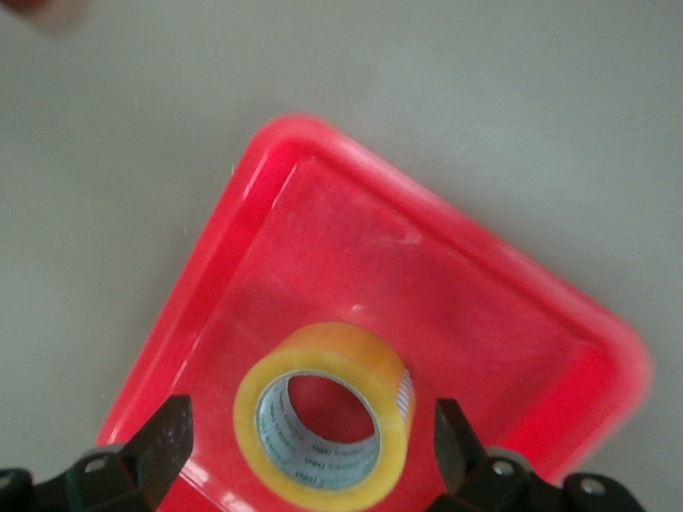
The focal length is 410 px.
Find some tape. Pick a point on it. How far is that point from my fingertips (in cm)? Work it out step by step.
Where the fingertips would meet: at (317, 407), depth ≈ 16.4 cm
Tape: at (318, 474), depth ≈ 27.2 cm
Ahead = object depth − fingertip depth = 27.2 − 16.4 = 10.8 cm
Right of the fingertips ≈ -0.6 cm
Down from the fingertips ≈ 8.4 cm
Straight-line distance = √(ahead² + right² + down²) = √(10.8² + (-0.6)² + 8.4²) = 13.7 cm
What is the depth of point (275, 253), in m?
0.291
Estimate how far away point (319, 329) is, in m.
0.279
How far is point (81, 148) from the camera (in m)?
0.321
